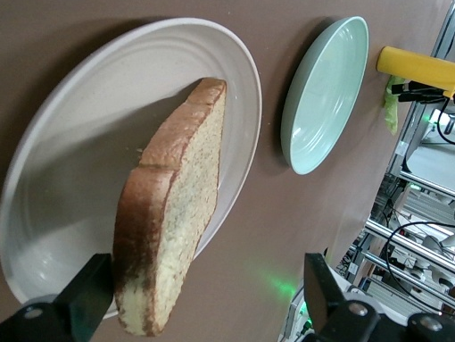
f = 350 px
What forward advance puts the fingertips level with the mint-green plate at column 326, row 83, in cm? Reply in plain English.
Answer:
The approach depth from the fingertips to the mint-green plate at column 326, row 83 is about 28.9 cm.
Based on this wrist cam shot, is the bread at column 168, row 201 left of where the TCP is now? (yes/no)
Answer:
Yes.
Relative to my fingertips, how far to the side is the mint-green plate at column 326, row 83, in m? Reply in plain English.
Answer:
Taken left-right from the claw, the mint-green plate at column 326, row 83 is located 0.132 m right.
